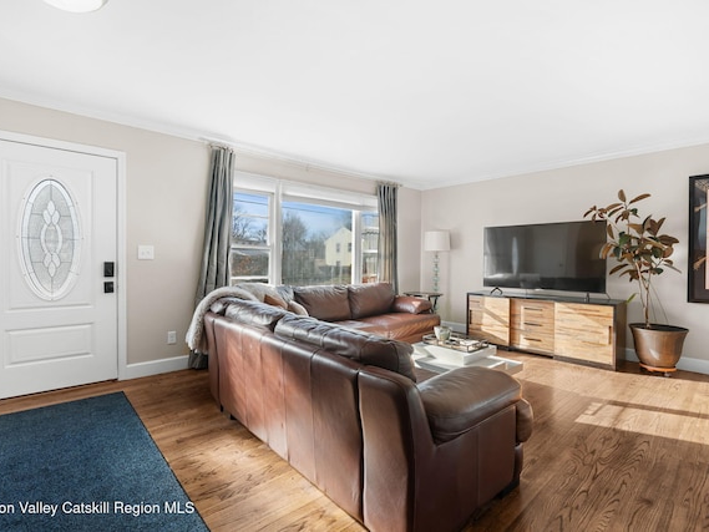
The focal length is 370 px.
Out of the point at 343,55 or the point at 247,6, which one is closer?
the point at 247,6

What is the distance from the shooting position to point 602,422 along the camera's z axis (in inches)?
104

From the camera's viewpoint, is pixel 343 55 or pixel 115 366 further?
pixel 115 366

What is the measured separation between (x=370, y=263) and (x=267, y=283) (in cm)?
183

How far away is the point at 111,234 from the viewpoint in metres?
3.40

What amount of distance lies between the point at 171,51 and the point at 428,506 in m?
2.82

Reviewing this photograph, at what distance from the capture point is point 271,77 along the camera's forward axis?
264 cm

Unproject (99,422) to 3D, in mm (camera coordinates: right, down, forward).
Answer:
(-1779, 1096, 2598)

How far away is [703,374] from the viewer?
3750 millimetres

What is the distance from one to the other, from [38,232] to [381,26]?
315 cm

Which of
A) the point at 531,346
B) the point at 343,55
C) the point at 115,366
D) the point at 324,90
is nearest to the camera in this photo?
the point at 343,55

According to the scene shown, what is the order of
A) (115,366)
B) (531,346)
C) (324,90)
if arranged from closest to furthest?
(324,90) → (115,366) → (531,346)

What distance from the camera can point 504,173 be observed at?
5.25 meters

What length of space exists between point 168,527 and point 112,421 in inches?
53.0

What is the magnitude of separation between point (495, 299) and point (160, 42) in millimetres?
4365

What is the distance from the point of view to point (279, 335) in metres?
2.04

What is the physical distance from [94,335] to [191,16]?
280cm

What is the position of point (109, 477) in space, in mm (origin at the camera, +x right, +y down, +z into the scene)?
(-1300, 1124, 1975)

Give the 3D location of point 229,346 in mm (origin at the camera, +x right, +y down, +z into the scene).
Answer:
(-850, 555, 2534)

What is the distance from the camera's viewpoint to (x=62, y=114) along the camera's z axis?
316cm

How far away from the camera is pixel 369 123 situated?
3.51 meters

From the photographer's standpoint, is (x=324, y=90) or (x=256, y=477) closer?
(x=256, y=477)

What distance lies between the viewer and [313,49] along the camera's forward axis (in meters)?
2.27
